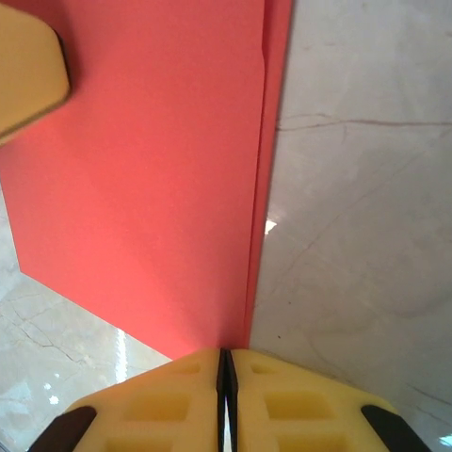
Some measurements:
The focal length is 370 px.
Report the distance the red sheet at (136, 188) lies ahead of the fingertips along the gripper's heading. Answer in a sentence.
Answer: That'd be 1.3 cm.
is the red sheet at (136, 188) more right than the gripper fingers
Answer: no
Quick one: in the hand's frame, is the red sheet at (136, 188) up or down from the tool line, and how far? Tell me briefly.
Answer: 4.2 cm up relative to the gripper axis.
